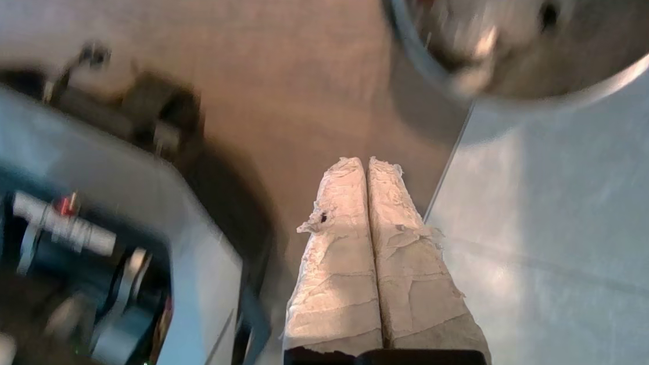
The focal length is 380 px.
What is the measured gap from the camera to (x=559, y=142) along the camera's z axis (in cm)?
57.8

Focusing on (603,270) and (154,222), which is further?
(603,270)

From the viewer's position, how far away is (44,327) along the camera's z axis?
0.375 metres

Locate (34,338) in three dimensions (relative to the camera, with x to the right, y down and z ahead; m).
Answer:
(-0.283, 0.153, 0.363)

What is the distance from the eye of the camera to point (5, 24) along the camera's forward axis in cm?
63.8

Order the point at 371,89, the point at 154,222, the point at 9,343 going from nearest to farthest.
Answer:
the point at 9,343 → the point at 154,222 → the point at 371,89

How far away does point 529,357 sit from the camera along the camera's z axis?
0.778 meters

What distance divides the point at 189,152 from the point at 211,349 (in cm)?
29.3

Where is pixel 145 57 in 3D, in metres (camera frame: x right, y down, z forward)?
(-0.293, -0.205, 0.622)

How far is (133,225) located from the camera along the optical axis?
464 mm

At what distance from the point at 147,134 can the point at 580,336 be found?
866 millimetres

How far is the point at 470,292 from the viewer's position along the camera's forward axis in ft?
2.415

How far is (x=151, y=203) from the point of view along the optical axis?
435mm

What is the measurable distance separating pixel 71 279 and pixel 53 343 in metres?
0.248

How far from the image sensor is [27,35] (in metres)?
0.639

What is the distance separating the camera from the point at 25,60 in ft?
2.164

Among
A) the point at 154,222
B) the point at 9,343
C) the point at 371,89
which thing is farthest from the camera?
the point at 371,89

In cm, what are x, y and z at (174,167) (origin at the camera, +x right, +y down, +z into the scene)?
(-16.5, -1.6, 41.4)

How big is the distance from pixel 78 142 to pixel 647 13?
526mm

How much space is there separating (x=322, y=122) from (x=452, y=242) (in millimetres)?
328

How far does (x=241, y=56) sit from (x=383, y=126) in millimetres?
250

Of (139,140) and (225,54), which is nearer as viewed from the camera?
(139,140)

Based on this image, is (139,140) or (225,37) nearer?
(139,140)
